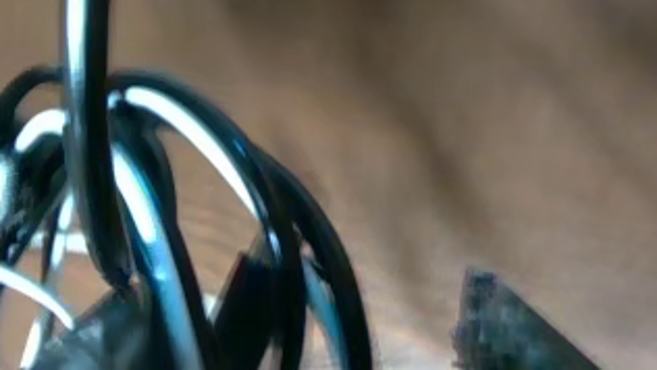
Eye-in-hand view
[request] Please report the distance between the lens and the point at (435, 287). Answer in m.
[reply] Around 0.262 m
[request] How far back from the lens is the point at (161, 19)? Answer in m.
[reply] Around 0.370 m
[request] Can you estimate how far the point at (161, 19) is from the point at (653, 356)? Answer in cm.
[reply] Around 28.6 cm
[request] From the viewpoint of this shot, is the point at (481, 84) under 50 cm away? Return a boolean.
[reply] True
